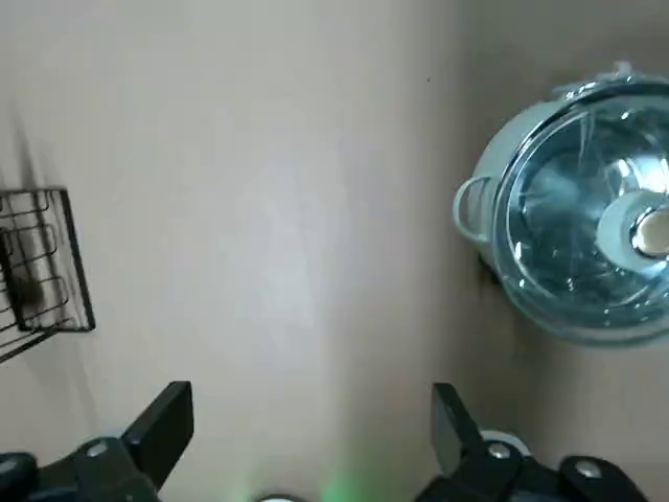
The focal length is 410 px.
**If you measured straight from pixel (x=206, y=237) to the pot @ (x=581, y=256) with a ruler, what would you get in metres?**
Around 0.492 m.

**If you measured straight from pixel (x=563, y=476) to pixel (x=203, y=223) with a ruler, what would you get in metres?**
Around 0.560 m.

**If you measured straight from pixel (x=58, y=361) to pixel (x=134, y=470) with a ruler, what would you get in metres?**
Around 0.749 m.

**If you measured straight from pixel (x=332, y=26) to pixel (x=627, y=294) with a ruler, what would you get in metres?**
Around 0.465 m.

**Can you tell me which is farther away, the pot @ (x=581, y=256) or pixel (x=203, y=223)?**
Farther: pixel (x=203, y=223)

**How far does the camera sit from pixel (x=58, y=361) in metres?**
I'd say 0.682 m.

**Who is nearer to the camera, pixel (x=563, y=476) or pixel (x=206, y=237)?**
Pixel (x=563, y=476) is closer.

